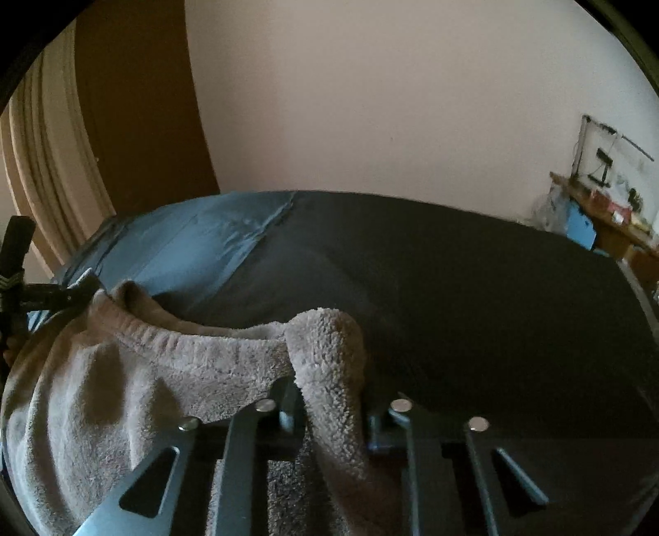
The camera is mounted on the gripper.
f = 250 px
When the surface at (147, 224) and the surface at (350, 295) are compared by camera distance, the farther is the surface at (147, 224).
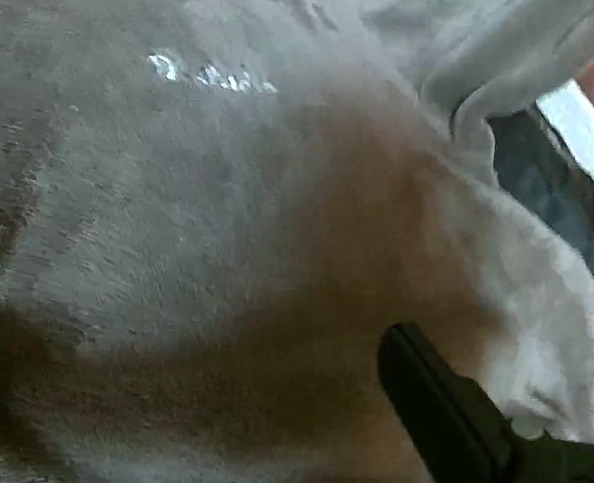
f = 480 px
When the surface at (53, 203) and the surface at (168, 154) are compared by camera distance, the farther is the surface at (168, 154).
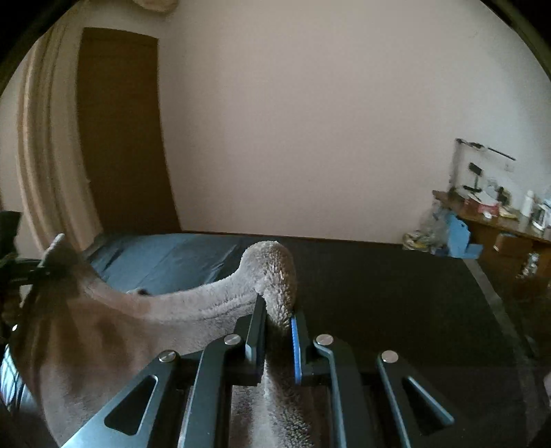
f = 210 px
When the surface at (365, 96) and the surface at (453, 324) are compared by camera distance, the farther is the surface at (365, 96).
